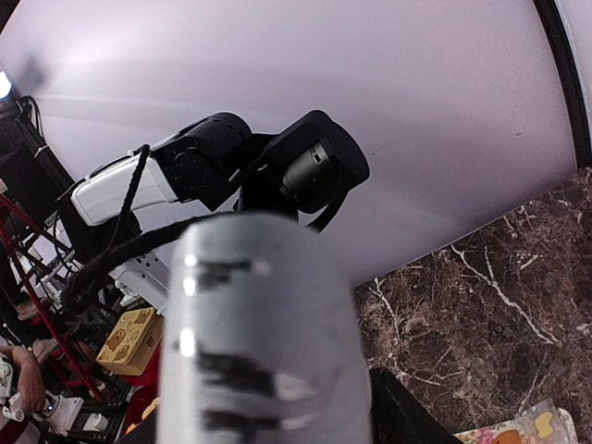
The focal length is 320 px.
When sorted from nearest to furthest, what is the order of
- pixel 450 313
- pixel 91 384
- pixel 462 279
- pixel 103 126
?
pixel 450 313 < pixel 462 279 < pixel 103 126 < pixel 91 384

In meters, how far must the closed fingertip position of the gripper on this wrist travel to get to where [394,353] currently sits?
0.405

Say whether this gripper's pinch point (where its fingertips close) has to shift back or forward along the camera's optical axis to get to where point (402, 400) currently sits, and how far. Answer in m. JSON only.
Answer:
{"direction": "back", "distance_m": 0.024}

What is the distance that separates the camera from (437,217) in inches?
22.55

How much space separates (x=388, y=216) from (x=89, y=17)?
702 millimetres

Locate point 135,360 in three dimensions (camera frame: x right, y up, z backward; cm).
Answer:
(-36.5, -33.1, -65.4)

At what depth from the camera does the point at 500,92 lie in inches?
17.36

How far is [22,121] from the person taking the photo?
0.519 meters

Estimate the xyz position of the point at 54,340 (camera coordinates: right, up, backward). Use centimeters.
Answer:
(-143.5, -72.7, -149.3)

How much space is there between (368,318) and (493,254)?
0.245 m

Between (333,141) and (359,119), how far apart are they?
30.7cm

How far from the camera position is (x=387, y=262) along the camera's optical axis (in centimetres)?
63.5

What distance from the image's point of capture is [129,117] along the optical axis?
0.534 metres

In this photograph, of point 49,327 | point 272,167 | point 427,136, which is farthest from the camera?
point 49,327

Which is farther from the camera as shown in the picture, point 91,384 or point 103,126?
point 91,384

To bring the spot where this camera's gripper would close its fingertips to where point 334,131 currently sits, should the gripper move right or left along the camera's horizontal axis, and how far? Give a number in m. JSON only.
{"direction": "right", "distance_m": 0.036}

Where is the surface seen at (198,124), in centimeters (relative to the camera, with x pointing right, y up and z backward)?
(-8.1, 8.9, -27.1)

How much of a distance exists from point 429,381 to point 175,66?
2.072 ft

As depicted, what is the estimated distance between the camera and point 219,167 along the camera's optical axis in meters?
0.250

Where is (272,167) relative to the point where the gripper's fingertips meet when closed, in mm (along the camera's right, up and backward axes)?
(-12, 95, -155)

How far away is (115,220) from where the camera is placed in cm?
37.8

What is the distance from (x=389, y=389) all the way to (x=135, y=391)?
33.83 inches

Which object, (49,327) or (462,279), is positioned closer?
(462,279)

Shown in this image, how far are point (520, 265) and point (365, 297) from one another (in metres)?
0.286

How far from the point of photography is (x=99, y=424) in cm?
64.6

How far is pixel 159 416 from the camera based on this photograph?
2.48 inches

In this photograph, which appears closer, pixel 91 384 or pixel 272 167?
pixel 272 167
